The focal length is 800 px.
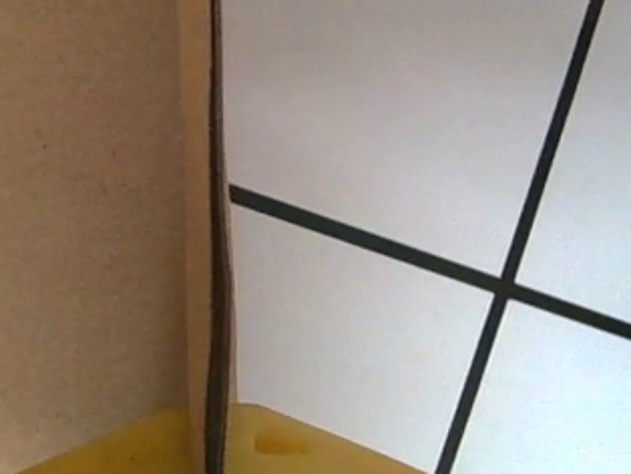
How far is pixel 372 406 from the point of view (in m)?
0.195

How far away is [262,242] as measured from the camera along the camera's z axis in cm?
18.1

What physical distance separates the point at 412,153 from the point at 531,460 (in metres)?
0.082

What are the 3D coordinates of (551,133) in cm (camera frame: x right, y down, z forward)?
(5.6, -2.5, 20.1)

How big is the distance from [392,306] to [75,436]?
7.8 cm

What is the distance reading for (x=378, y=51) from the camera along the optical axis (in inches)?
7.27

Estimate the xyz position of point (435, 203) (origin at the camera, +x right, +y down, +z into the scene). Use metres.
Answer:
(0.028, -0.008, 0.194)

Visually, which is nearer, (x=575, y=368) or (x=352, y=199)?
(x=352, y=199)

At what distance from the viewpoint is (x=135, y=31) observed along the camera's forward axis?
0.535ft

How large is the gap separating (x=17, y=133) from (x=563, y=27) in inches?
5.19

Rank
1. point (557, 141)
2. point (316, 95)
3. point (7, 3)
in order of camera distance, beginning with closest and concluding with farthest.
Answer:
point (7, 3) < point (316, 95) < point (557, 141)

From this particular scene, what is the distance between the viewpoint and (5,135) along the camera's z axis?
0.158m

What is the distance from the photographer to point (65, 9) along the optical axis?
15.8cm

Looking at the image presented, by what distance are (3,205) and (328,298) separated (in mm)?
76

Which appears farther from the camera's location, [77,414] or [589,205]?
[589,205]

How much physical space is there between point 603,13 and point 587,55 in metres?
0.011

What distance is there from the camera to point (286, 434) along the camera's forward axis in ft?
0.272

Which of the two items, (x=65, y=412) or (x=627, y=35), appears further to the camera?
(x=627, y=35)

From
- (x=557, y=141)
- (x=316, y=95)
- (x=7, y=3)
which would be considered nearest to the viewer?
(x=7, y=3)

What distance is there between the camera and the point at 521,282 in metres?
0.203

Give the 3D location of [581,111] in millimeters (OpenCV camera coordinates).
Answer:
(64, -31, 203)

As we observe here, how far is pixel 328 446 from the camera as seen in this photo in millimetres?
81
